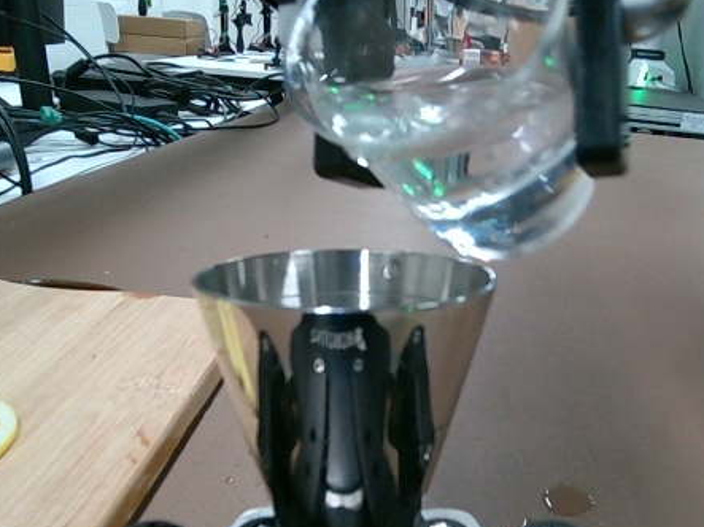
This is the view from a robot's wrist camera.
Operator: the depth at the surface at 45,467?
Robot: 9.3 inches
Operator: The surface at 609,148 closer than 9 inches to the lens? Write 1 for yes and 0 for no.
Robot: 1
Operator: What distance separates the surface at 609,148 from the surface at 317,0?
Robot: 3.9 inches
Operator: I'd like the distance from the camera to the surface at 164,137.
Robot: 35.0 inches
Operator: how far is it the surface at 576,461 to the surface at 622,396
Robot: 2.8 inches
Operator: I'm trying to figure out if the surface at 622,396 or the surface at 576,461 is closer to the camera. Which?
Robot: the surface at 576,461
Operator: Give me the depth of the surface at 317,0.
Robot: 7.4 inches
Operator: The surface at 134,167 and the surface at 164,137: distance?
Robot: 7.0 inches
